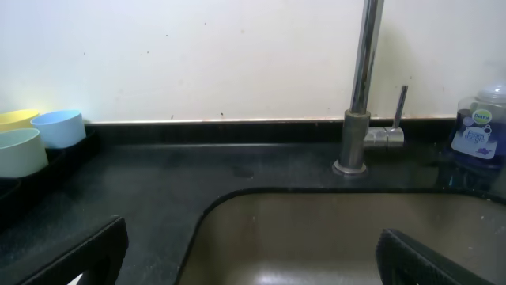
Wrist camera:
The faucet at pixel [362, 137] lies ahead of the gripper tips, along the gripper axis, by 11.3 inches.
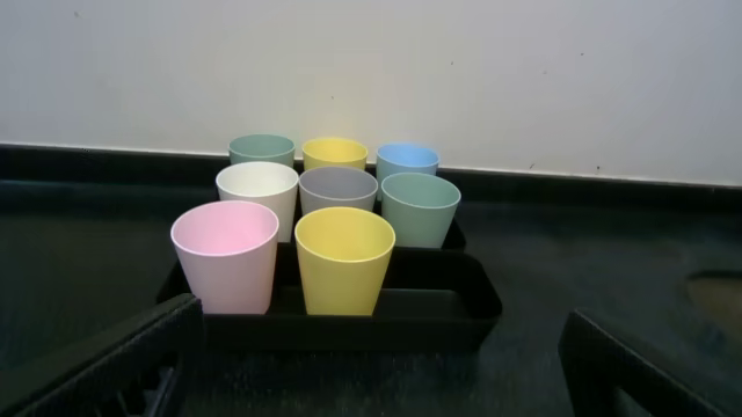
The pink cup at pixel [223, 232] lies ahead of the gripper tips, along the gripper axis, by 7.2 inches.
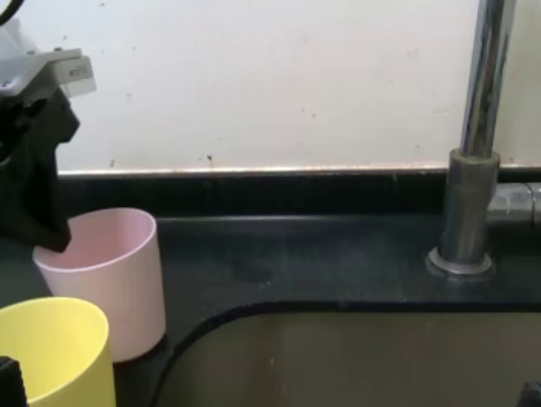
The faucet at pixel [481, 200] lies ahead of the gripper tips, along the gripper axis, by 11.3 inches.
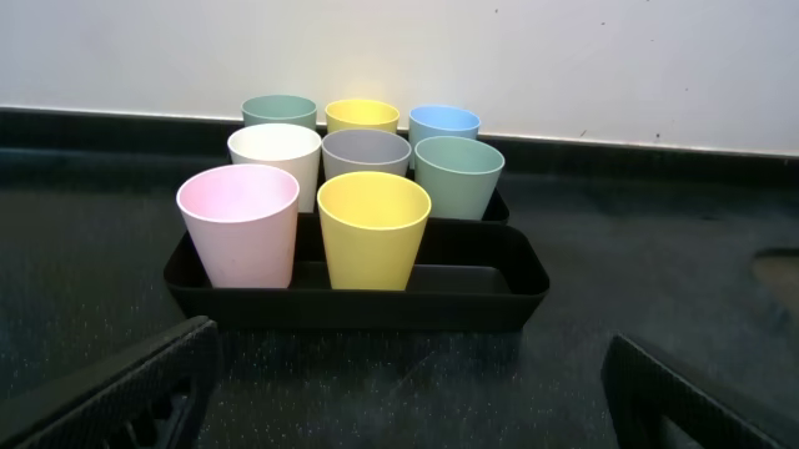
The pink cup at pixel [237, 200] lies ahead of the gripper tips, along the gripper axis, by 7.4 inches.
